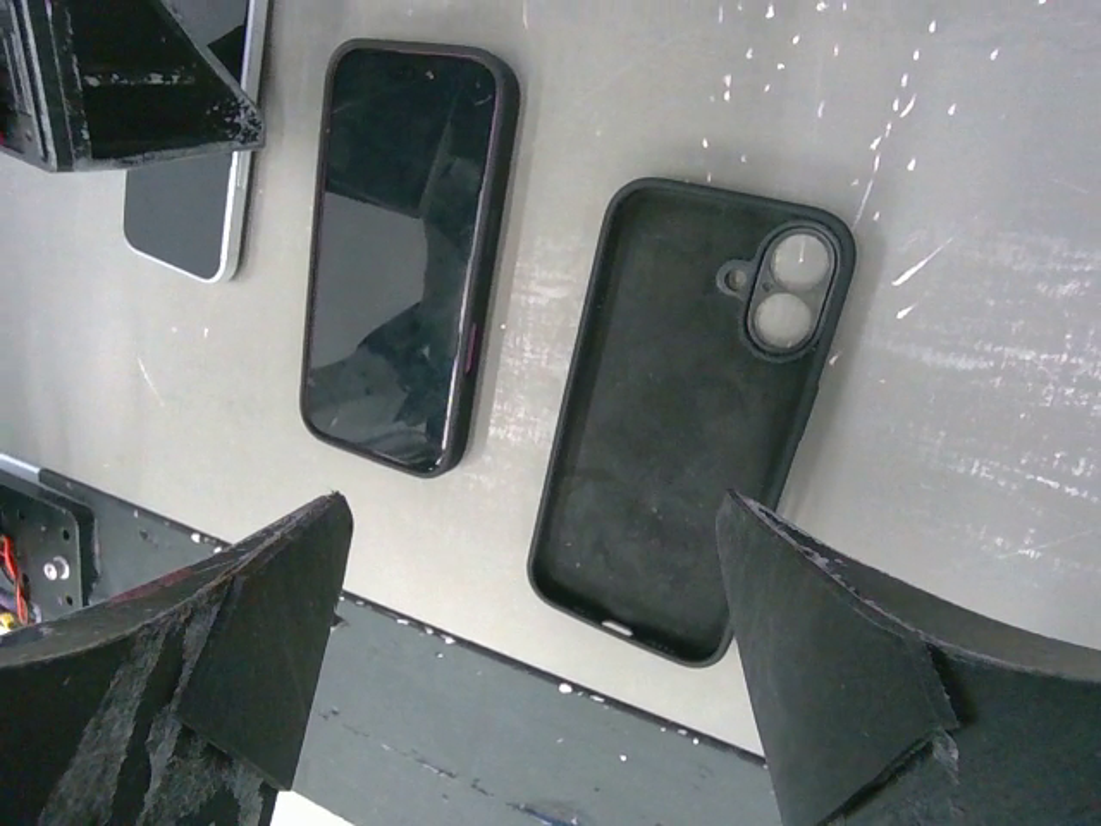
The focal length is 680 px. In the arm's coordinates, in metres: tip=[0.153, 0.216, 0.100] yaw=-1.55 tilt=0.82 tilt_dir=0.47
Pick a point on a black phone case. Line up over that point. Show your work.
Black phone case: at (506, 119)
Where the gripper would land: (649, 442)
Gap right in the image ~ -0.047 m
Gap up in the image ~ 0.106 m
Image right, in the arm's axes = (cos(yaw), sin(yaw)) = (cos(-1.55), sin(-1.55)) = (0.021, -1.000)
Image up, in the arm's axes = (-sin(yaw), cos(yaw)) = (1.000, 0.021)
Move = gap right * image right + gap up * image up = -0.047 * (0.021, -1.000) + 0.106 * (1.000, 0.021) = (0.105, 0.049) m
New position = tip + move = (0.153, 0.216) + (0.105, 0.049) = (0.258, 0.265) m
Length of the move = sqrt(0.105**2 + 0.049**2) = 0.116 m
Already lined up (within 0.02 m)? 0.116 >= 0.02, so no
